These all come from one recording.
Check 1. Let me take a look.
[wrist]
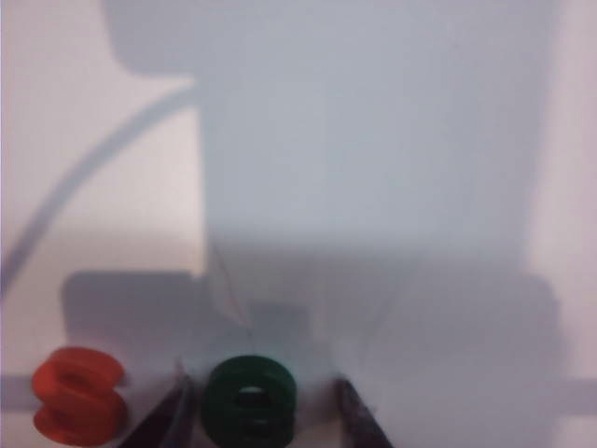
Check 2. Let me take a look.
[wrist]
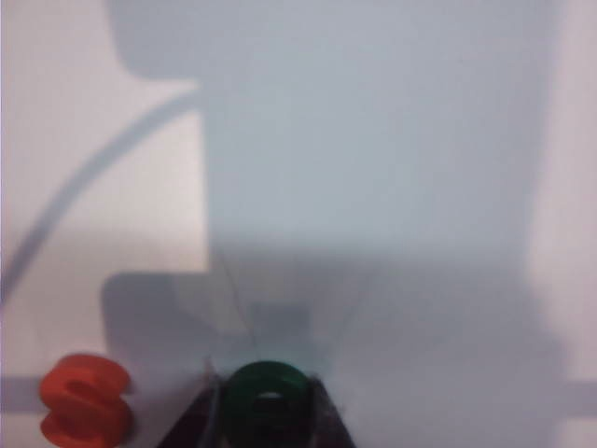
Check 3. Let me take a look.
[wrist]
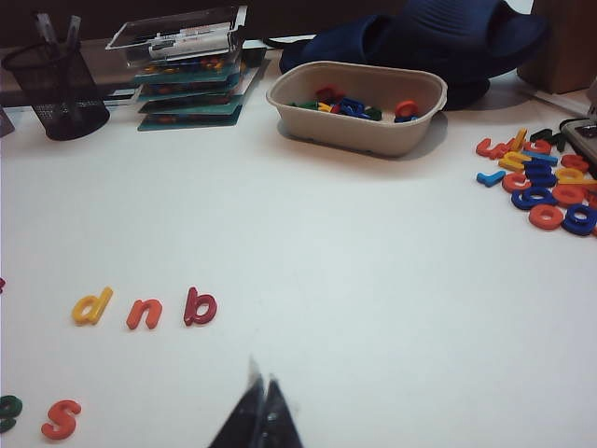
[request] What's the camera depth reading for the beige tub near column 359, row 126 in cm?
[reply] approximately 41.9cm
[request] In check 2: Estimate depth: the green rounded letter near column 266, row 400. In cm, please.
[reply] approximately 9.6cm
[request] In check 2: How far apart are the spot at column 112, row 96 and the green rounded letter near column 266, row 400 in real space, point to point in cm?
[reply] approximately 7.3cm
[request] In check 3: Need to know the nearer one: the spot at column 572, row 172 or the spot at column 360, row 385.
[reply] the spot at column 360, row 385
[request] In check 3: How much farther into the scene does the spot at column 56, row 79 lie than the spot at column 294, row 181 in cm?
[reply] approximately 8.1cm
